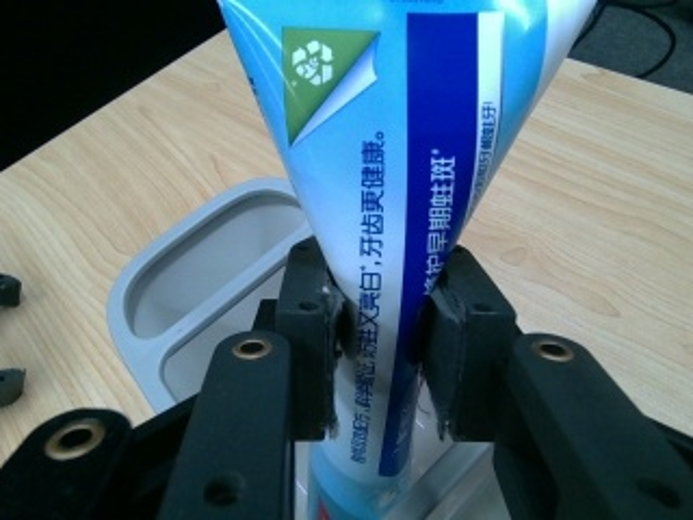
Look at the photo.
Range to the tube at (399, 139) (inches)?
2.8 inches
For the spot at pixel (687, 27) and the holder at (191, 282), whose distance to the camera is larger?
The spot at pixel (687, 27)
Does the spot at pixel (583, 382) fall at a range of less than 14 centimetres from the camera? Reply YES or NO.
YES
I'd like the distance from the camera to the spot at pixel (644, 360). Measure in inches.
8.6 inches
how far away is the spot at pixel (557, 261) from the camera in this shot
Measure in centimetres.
25.7 centimetres
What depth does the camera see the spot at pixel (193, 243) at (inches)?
6.4 inches
